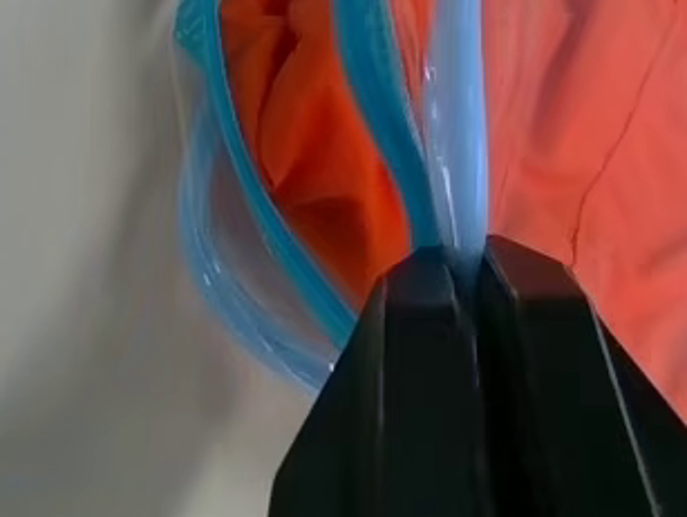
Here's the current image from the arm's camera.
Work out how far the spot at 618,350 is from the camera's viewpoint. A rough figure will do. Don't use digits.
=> seven centimetres
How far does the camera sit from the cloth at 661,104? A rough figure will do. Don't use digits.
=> seventeen centimetres
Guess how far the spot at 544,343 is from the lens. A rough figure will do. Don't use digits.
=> seven centimetres
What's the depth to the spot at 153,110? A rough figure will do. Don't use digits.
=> fifteen centimetres
